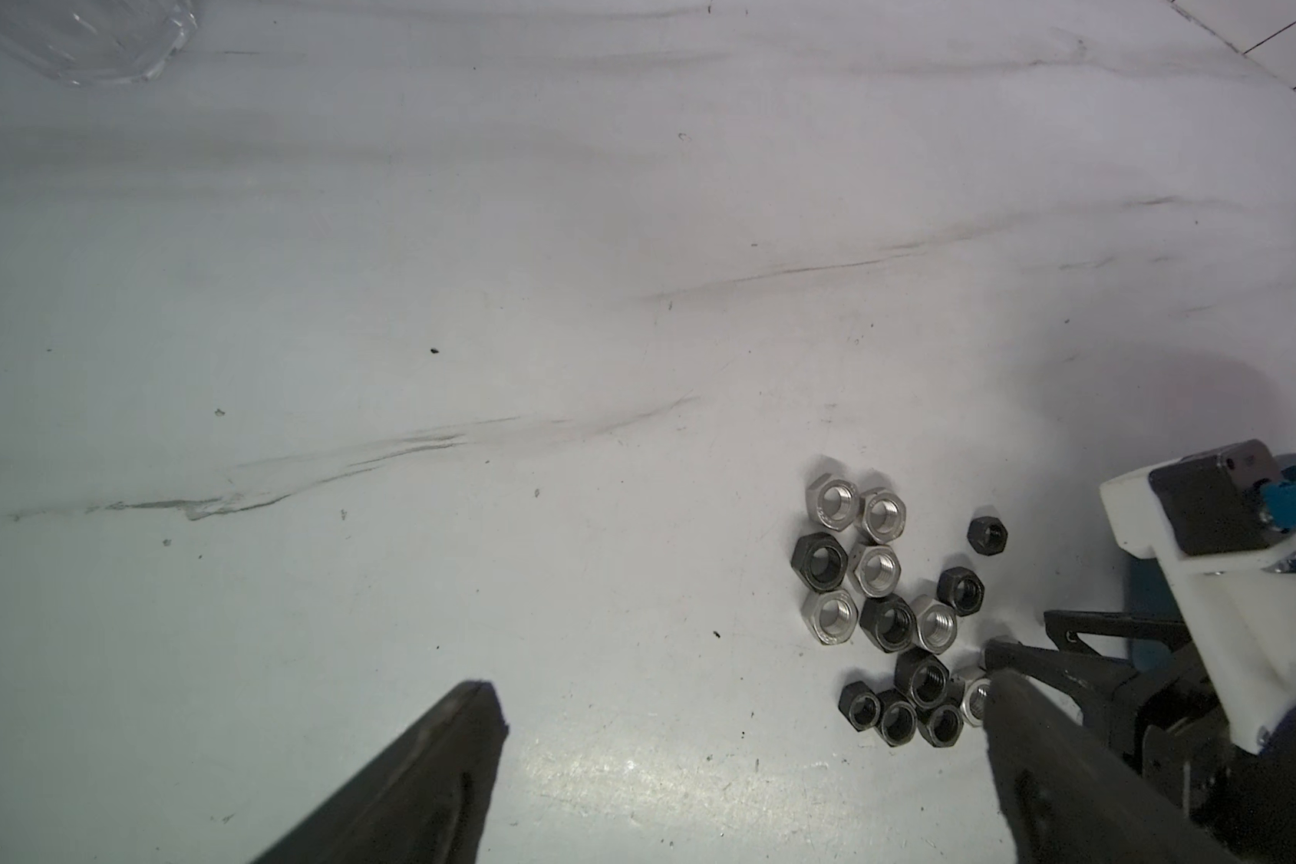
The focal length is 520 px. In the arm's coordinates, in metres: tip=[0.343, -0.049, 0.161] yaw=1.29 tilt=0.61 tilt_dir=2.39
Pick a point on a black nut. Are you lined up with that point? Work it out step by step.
Black nut: at (821, 558)
Going straight down, the gripper lands at: (624, 548)
Offset right in the picture ≈ 0.095 m
Offset up in the picture ≈ -0.010 m
Picture right, in the arm's axes = (cos(yaw), sin(yaw)) = (cos(1.29), sin(1.29)) = (0.277, 0.961)
Picture up, in the arm's axes = (-sin(yaw), cos(yaw)) = (-0.961, 0.277)
Move = offset right × picture right + offset up × picture up = 0.095 × (0.277, 0.961) + (-0.010) × (-0.961, 0.277) = (0.036, 0.089) m
New position = tip + move = (0.343, -0.049) + (0.036, 0.089) = (0.379, 0.040) m
Distance to move = √(0.036² + 0.089²) = 0.096 m
Lined up (within 0.02 m)? 0.096 ≥ 0.02, so no
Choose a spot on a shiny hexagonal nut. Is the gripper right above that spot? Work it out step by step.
Shiny hexagonal nut: at (832, 497)
Going straight down, the gripper lands at: (624, 548)
Offset right in the picture ≈ 0.102 m
Offset up in the picture ≈ 0.018 m
Picture right, in the arm's axes = (cos(yaw), sin(yaw)) = (cos(1.29), sin(1.29)) = (0.277, 0.961)
Picture up, in the arm's axes = (-sin(yaw), cos(yaw)) = (-0.961, 0.277)
Move = offset right × picture right + offset up × picture up = 0.102 × (0.277, 0.961) + 0.018 × (-0.961, 0.277) = (0.011, 0.103) m
New position = tip + move = (0.343, -0.049) + (0.011, 0.103) = (0.354, 0.054) m
Distance to move = √(0.011² + 0.103²) = 0.104 m
Lined up (within 0.02 m)? 0.104 ≥ 0.02, so no
